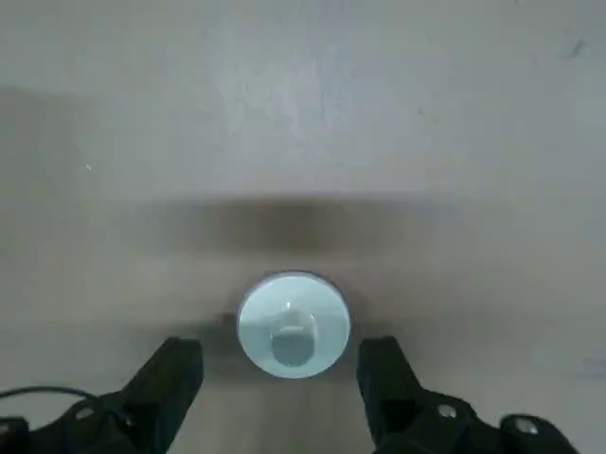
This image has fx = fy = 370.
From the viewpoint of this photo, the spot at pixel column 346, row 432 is 21.4 cm away.
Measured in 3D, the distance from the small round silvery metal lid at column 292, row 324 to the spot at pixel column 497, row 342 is 11.8 cm.
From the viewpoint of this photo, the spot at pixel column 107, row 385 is 20.6 cm away.
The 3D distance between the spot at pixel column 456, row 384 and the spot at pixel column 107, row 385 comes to 20.0 cm.
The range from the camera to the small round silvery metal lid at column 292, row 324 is 19.1 cm.
